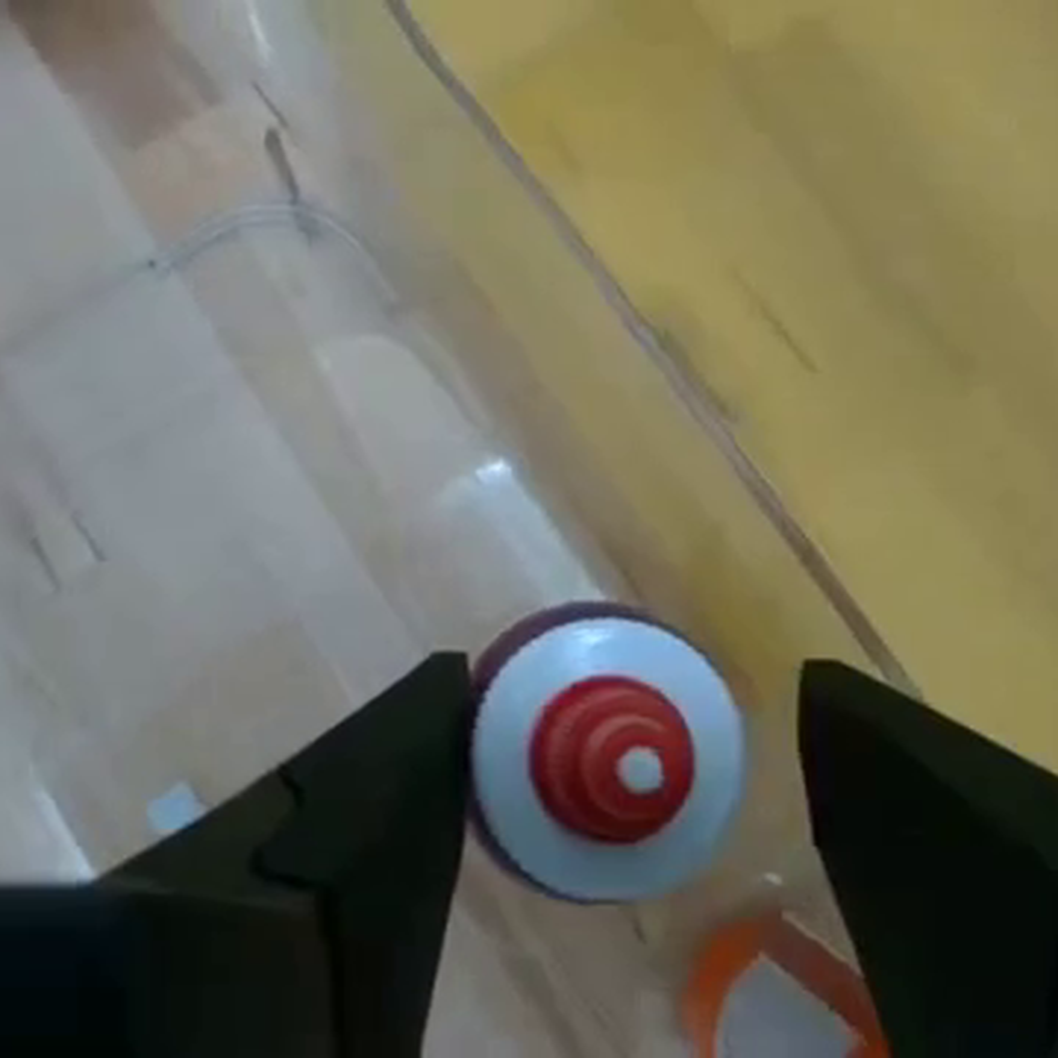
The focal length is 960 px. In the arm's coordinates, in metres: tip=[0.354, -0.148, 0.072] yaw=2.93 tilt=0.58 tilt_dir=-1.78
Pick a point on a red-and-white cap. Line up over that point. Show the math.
Red-and-white cap: at (606, 753)
Going straight down, the gripper lands at: (641, 696)
Offset right in the picture ≈ -0.005 m
Offset up in the picture ≈ -0.006 m
Picture right, in the arm's axes = (cos(yaw), sin(yaw)) = (cos(2.93), sin(2.93)) = (-0.978, 0.210)
Picture up, in the arm's axes = (-sin(yaw), cos(yaw)) = (-0.210, -0.978)
Move = offset right × picture right + offset up × picture up = -0.005 × (-0.978, 0.210) + (-0.006) × (-0.210, -0.978) = (0.006, 0.005) m
Target = tip + move = (0.354, -0.148) + (0.006, 0.005) = (0.360, -0.143) m
Distance to move = √(0.006² + 0.005²) = 0.008 m
Already lined up (within 0.02 m)? 0.008 < 0.02, so yes
